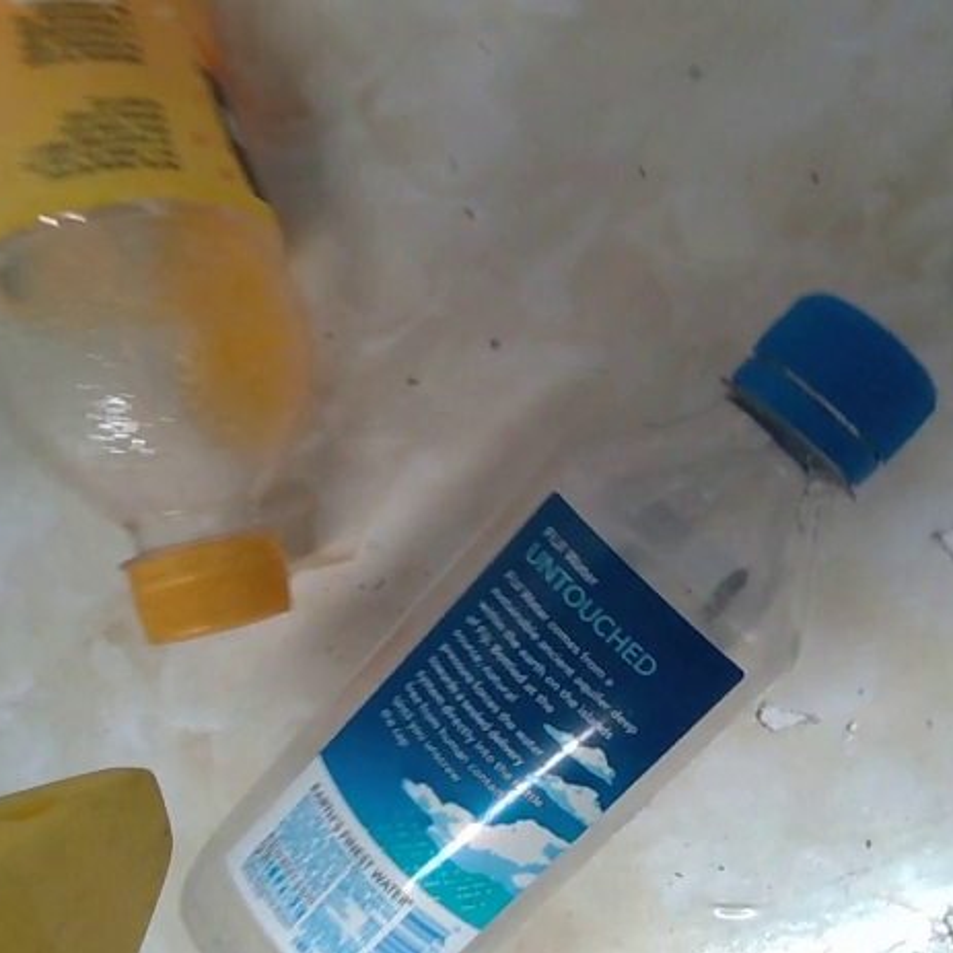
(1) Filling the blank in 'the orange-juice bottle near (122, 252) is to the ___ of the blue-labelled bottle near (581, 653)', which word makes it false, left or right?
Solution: right
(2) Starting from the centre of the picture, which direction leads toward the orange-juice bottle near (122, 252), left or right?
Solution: left
